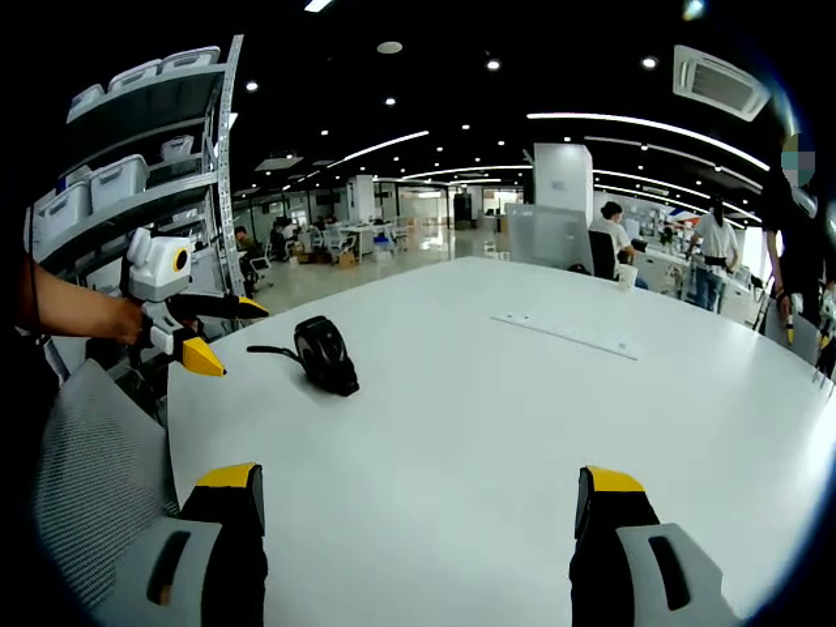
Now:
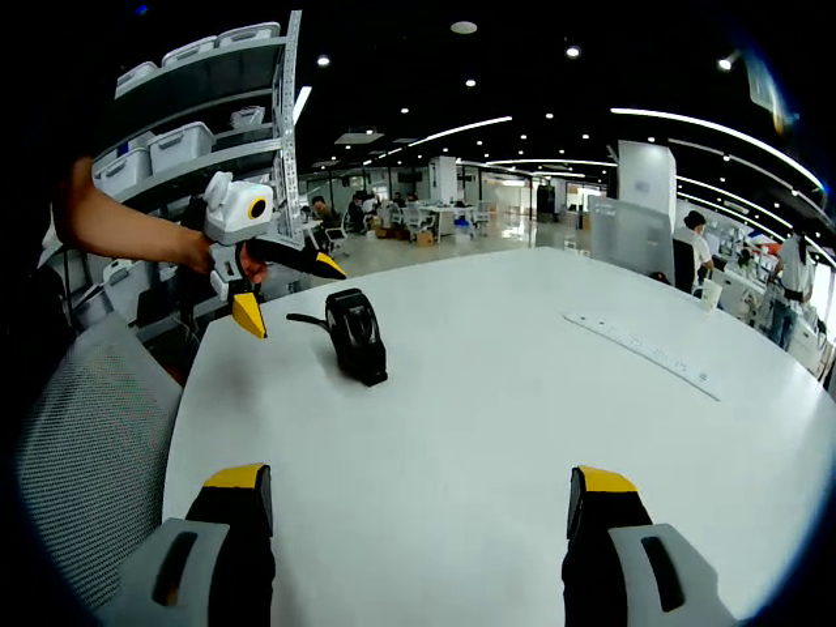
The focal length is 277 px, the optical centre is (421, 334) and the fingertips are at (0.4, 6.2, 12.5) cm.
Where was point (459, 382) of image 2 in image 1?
[419, 383]
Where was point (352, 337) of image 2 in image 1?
[326, 357]
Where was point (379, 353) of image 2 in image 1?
[349, 368]
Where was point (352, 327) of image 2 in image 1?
[325, 348]
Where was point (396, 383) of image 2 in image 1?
[367, 393]
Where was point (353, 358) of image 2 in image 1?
[327, 374]
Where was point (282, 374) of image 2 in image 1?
[262, 399]
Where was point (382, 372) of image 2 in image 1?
[355, 382]
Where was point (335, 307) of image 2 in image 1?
[306, 334]
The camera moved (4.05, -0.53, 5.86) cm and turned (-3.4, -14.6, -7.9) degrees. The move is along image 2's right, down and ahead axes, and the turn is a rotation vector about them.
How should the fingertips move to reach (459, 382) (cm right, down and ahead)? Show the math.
Same point in image 1: (419, 383)
Lens distortion: small
With the camera's turn undone = (419, 383) rotated by (3.4, 14.6, 7.9) degrees = (485, 372)
Disparity in x = 485 - 459 = 26 px
Pixels from centre = 485 - 421 = 64 px
Depth = (focal length · move right - pixels from centre · move ahead) / disparity = (277 · 4.05 - 64 · 5.86) / 26 = (1121.85 - 375.04) / 26 = 746.81 / 26 = 28.7 cm
Right of the camera = (x - centre x) · depth / focal length = (459 - 421) · 28.7 / 277 = 3.9 cm
Down from the camera = (y - centre y) · depth / focal length = (382 - 334) · 28.7 / 277 = 5.0 cm
Offset = (right, down, depth) - fingertips = (3.9, 5.0, 28.7) - (0.4, 6.2, 12.5) = (3.5, -1.2, 16.2) cm
Between the fingers? no
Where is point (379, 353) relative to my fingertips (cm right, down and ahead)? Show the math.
Same point in image 1: (349, 368)
Lens distortion: small
With the camera's turn undone = (349, 368) rotated by (3.4, 14.6, 7.9) degrees = (418, 345)
Disparity in x = 418 - 379 = 39 px
Pixels from centre = 418 - 421 = -3 px
Depth = (focal length · move right - pixels from centre · move ahead) / disparity = (277 · 4.05 - (-3) · 5.86) / 39 = (1121.85 - (-17.58)) / 39 = 1139.43 / 39 = 29.2 cm
Right of the camera = (x - centre x) · depth / focal length = (379 - 421) · 29.2 / 277 = -4.4 cm
Down from the camera = (y - centre y) · depth / focal length = (353 - 334) · 29.2 / 277 = 2.0 cm
Offset = (right, down, depth) - fingertips = (-4.4, 2.0, 29.2) - (0.4, 6.2, 12.5) = (-4.8, -4.2, 16.7) cm
Between the fingers? no
